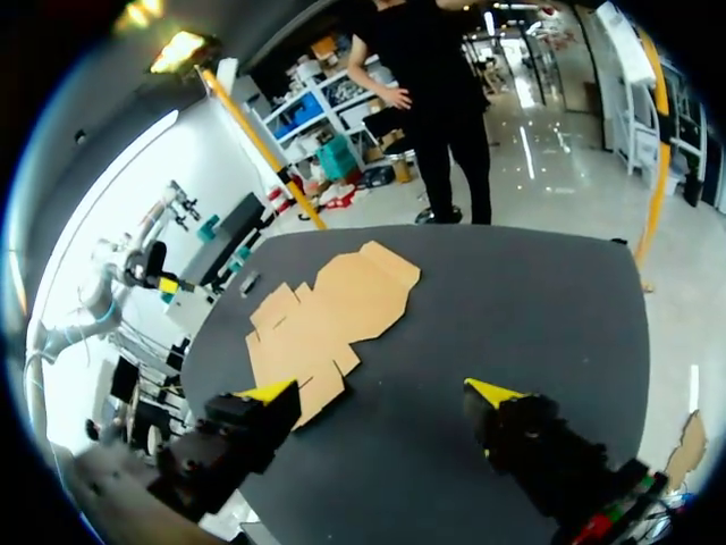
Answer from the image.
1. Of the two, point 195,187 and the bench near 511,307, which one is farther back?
point 195,187
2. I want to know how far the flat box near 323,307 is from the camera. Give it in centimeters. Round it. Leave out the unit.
48
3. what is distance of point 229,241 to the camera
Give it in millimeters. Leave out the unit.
1279
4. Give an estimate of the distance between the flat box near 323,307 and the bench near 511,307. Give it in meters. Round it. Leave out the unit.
0.35
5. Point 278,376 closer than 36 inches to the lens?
Yep
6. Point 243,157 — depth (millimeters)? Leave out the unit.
2671
